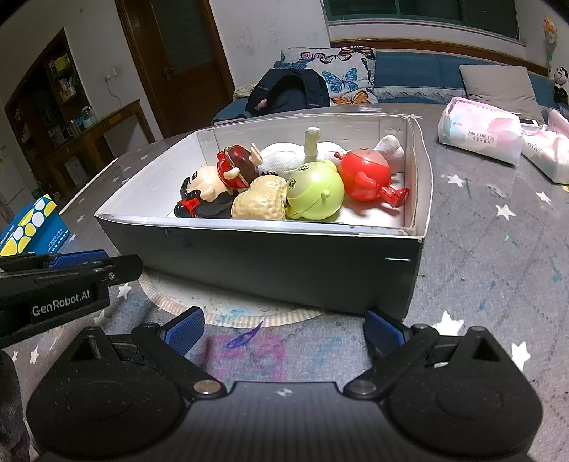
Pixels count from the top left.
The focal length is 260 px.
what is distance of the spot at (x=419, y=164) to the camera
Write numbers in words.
sixteen centimetres
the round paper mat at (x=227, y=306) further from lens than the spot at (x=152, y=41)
no
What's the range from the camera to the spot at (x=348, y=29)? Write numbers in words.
one hundred sixty-two centimetres
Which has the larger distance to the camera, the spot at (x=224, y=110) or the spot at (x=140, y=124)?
the spot at (x=140, y=124)
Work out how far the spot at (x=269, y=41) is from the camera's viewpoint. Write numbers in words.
one hundred fifty centimetres
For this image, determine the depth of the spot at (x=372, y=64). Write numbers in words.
one hundred thirty-one centimetres
